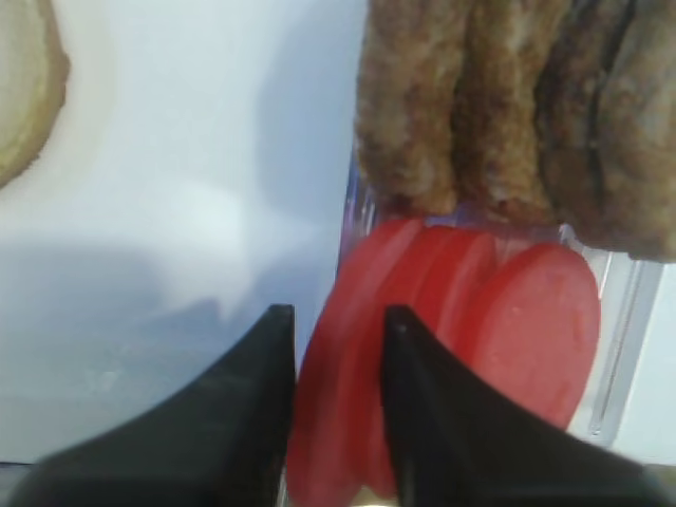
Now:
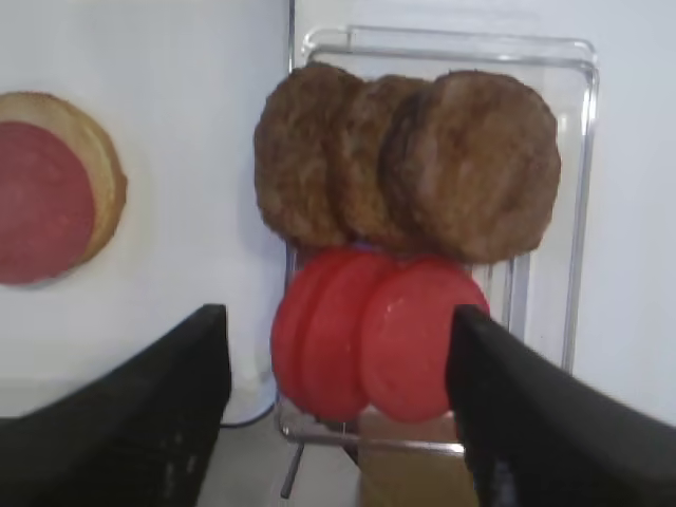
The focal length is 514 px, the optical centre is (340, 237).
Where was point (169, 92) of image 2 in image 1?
out of view
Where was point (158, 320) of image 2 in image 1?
[114, 301]
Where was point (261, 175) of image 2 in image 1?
[377, 68]
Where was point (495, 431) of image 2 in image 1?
on the gripper
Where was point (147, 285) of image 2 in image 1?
[96, 244]
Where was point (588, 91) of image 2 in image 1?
out of view
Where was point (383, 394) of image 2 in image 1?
hidden
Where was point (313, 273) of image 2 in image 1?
[420, 259]
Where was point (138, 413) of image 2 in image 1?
on the gripper
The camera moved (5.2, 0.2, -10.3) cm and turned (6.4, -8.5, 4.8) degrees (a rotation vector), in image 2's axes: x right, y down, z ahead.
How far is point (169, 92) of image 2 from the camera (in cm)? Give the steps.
Same point in image 1: out of view, so can't triangulate
Estimated depth: about 28.1 cm
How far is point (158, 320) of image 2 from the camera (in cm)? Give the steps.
Same point in image 1: (114, 301)
Lens distortion: small
Corrected for the turn = (114, 301) rotated by (-6.4, 8.5, -4.8) degrees = (204, 371)
Parallax in y = 371 - 320 = 51 px
Pixels from centre = 371 - 237 = 134 px
Depth = (focal length * move down - pixels from centre * move ahead) / parallax = (514 * 0.2 - 134 * (-10.3)) / 51 = (102.8 - (-1380.2)) / 51 = 1483 / 51 = 29.1 cm
